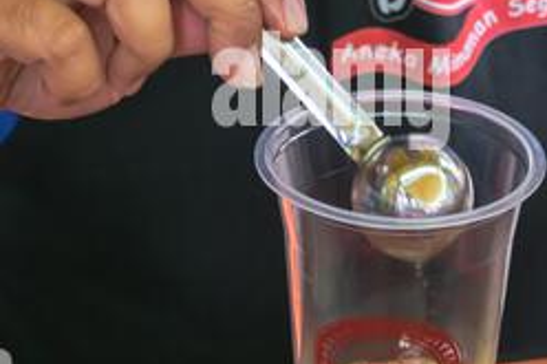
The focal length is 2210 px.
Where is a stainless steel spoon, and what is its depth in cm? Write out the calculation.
Pixel: (369, 146)
Endpoints: (263, 43), (455, 212)
Size in pixels = sqrt((455 - 263)**2 + (212 - 43)**2) = 256 px
Real size ~ 8.6 cm
Distance = focal length * real size / size in pixels = 2210 * 8.6 / 256 = 74.2 cm
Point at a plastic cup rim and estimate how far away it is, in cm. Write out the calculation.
Pixel: (411, 223)
Endpoints: (259, 173), (545, 166)
Size in pixels = sqrt((545 - 259)**2 + (173 - 166)**2) = 286 px
Real size ~ 9.2 cm
Distance = focal length * real size / size in pixels = 2210 * 9.2 / 286 = 71.1 cm
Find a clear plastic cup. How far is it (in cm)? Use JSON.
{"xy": [393, 268], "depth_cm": 71.2}
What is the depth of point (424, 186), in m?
0.729
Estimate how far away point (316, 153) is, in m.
0.757
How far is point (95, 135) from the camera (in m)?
0.951
